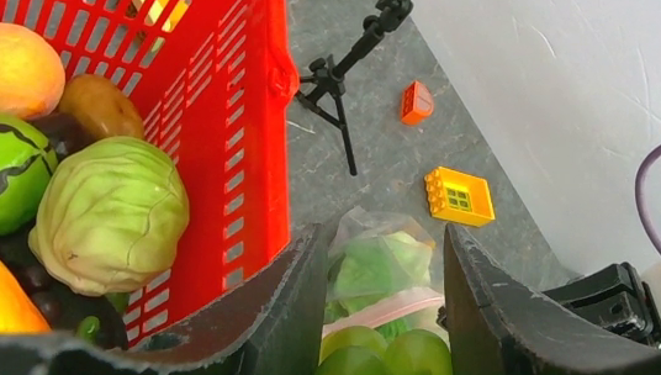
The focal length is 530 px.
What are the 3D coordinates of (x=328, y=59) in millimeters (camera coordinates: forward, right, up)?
(712, -1, 171)

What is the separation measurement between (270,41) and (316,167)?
1.024 ft

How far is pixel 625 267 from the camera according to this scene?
33.0 cm

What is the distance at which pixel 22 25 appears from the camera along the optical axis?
44.3 centimetres

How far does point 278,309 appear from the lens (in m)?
0.089

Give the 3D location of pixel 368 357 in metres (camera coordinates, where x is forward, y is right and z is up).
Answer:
(0.129, 0.009, -0.040)

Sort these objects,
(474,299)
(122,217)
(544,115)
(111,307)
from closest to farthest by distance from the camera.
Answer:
(474,299)
(122,217)
(111,307)
(544,115)

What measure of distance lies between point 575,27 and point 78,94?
2.234ft

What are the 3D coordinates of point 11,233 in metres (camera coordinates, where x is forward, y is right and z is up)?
(0.363, -0.201, -0.029)

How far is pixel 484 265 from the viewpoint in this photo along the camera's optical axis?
10.5 centimetres

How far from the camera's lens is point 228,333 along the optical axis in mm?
78

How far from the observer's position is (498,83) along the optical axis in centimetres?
88.2

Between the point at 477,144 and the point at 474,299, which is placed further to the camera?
the point at 477,144

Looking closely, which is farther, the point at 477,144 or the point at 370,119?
the point at 477,144

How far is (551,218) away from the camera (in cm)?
87.8

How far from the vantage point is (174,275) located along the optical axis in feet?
1.231

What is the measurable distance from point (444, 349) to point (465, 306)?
0.129 feet

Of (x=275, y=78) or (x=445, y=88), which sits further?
(x=445, y=88)

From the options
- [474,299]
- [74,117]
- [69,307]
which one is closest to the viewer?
[474,299]

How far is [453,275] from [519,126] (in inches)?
32.39

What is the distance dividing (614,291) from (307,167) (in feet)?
1.299

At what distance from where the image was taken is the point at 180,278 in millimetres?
367

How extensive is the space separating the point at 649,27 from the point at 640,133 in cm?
15.4
